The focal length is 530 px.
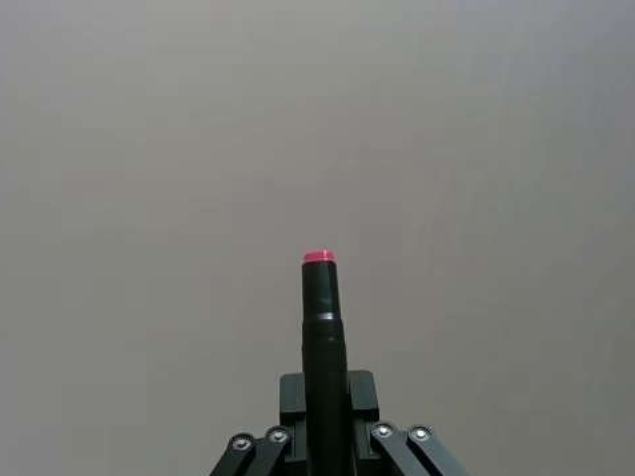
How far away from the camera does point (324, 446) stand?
13.8 cm

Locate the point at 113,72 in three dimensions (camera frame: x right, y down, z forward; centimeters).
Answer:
(-14.4, -11.8, 36.8)

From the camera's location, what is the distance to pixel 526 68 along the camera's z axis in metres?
0.267

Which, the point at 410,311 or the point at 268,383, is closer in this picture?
the point at 410,311

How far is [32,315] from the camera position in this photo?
1.272 feet

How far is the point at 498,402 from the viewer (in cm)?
26.7

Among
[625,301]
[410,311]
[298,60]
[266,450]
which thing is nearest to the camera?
[266,450]

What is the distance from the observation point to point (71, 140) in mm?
380

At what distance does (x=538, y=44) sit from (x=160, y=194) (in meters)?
0.244

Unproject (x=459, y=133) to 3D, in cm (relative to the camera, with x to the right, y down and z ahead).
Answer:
(7.5, -5.5, 27.7)

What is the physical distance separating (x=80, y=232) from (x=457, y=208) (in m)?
0.263

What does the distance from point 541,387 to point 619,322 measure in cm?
4.9

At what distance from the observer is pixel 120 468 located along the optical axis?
35.9cm

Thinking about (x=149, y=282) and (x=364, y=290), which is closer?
(x=364, y=290)

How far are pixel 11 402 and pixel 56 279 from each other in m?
0.103

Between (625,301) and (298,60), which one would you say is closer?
(625,301)

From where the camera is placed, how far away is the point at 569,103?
0.852ft

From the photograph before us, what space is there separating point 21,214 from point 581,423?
395 millimetres

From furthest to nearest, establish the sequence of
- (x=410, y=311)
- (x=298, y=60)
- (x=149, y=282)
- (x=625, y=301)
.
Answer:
1. (x=149, y=282)
2. (x=298, y=60)
3. (x=410, y=311)
4. (x=625, y=301)

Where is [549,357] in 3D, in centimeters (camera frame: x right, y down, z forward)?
(11.4, 5.9, 25.9)

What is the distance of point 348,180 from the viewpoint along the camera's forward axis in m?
0.300

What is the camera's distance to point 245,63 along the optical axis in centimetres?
32.8

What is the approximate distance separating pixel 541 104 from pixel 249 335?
20.9 cm
